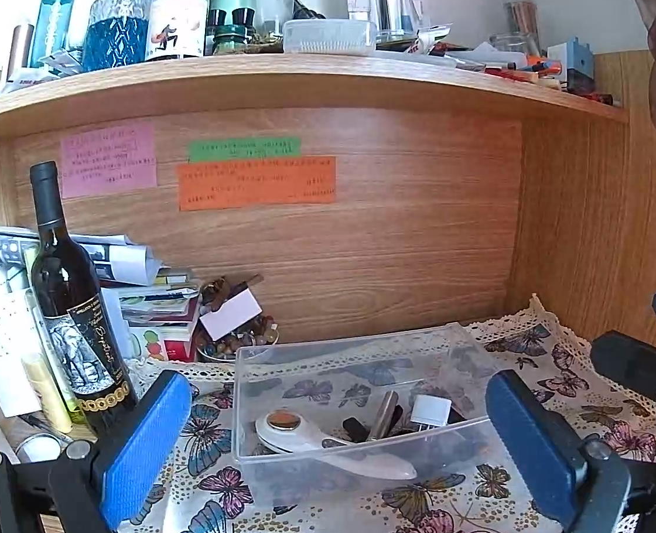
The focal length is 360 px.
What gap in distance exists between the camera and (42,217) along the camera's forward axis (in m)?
0.244

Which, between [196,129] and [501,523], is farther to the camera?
[196,129]

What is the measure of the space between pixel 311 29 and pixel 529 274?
1.653 ft

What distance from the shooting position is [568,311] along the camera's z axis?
0.442m

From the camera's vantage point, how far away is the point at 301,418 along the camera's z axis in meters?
0.314

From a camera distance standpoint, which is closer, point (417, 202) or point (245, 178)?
point (245, 178)

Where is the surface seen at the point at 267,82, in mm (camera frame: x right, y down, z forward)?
(-49, -145, 255)

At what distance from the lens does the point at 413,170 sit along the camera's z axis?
49.2cm

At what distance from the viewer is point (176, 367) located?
380mm

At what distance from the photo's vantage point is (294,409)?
0.377 meters

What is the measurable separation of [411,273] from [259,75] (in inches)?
15.39

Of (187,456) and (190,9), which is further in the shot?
(187,456)

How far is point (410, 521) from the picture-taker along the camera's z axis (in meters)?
0.234

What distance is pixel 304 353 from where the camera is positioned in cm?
42.4

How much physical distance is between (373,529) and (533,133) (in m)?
0.571

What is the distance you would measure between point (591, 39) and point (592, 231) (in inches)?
11.91

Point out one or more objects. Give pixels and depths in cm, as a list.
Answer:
- wine bottle (70, 302): 25.9 cm
- metal tube (382, 409): 35.6 cm

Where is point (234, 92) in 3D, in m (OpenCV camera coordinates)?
(-0.086, -0.159, 0.295)
